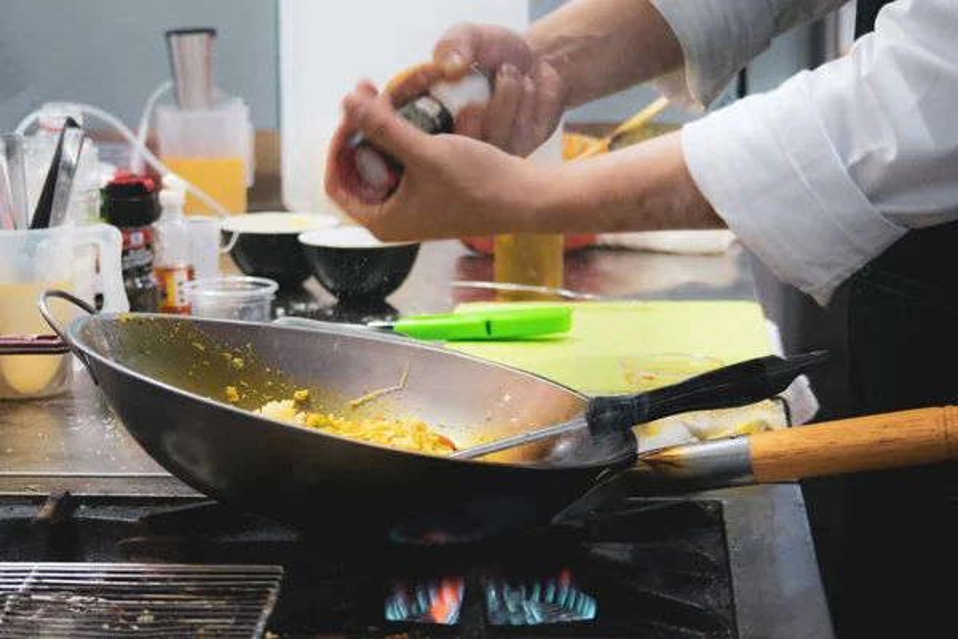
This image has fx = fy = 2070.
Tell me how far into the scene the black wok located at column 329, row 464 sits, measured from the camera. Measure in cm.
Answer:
Roughly 116.0 centimetres.
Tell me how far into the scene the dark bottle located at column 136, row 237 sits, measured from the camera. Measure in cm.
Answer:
Roughly 186.4 centimetres.
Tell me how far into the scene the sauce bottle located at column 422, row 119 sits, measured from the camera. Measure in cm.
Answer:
Roughly 147.8 centimetres.
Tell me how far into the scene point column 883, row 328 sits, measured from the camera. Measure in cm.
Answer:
Roughly 164.7 centimetres.
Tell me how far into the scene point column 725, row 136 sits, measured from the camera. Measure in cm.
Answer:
Roughly 139.2 centimetres.
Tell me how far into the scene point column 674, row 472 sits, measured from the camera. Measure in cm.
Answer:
Roughly 124.8 centimetres.
